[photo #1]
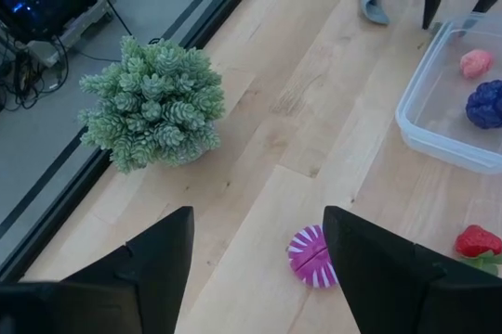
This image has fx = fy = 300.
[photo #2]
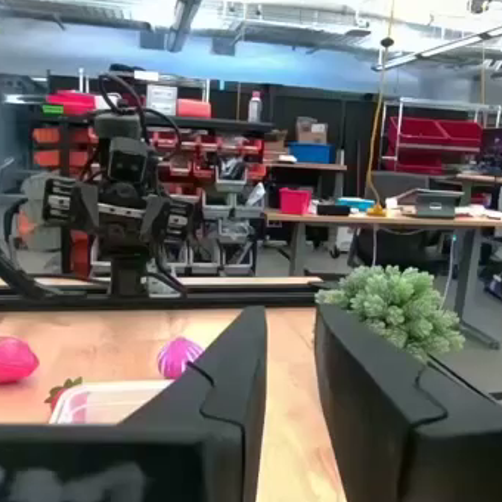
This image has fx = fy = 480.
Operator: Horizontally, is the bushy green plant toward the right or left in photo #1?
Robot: Left
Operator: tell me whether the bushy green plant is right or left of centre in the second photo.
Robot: Right
